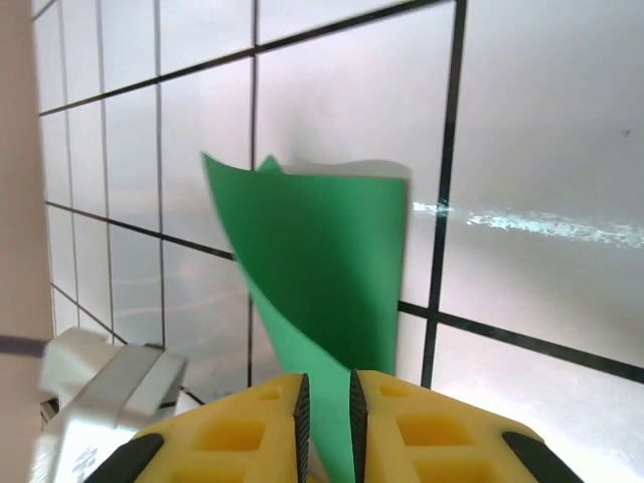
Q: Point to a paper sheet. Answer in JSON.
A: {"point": [322, 263]}
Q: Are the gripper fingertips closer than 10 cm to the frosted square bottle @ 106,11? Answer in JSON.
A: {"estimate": null}
